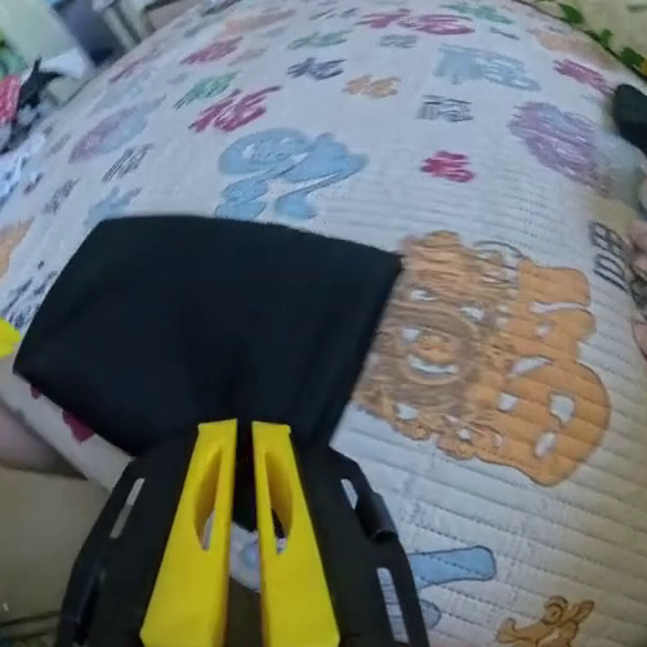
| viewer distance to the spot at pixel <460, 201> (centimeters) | 29.2 |
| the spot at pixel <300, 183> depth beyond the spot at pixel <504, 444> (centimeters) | 13.8 |
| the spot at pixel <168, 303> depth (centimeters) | 23.9 |
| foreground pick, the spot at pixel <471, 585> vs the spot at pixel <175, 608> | spot at pixel <175, 608> |
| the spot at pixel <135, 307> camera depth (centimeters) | 24.3 |
